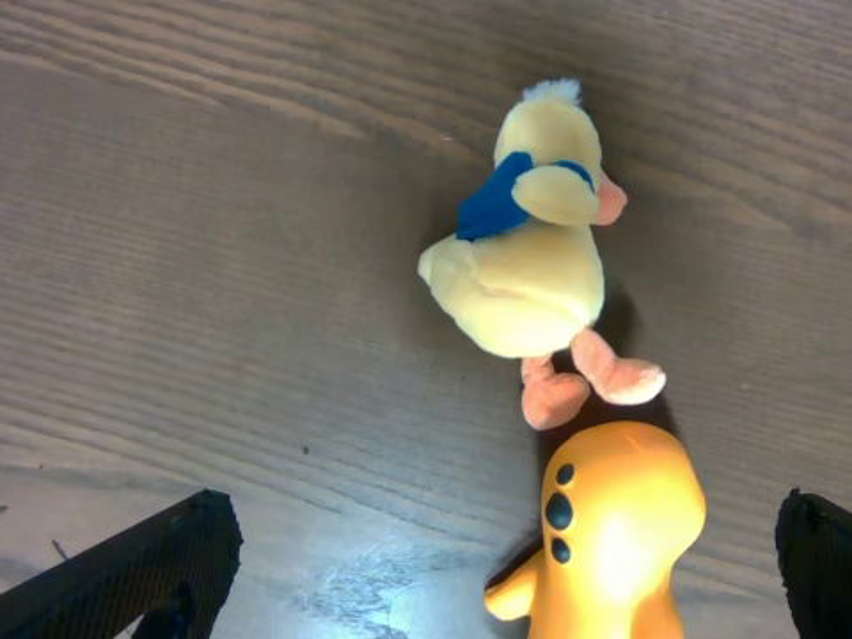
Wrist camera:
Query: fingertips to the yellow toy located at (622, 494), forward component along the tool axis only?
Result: 95 millimetres
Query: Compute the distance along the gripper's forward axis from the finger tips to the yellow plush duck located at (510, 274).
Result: 135 millimetres
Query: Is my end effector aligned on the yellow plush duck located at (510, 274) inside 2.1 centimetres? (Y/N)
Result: Y
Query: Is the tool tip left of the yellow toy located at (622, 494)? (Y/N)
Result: Y
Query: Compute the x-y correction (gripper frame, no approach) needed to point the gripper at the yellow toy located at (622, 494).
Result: right 46 millimetres / down 82 millimetres
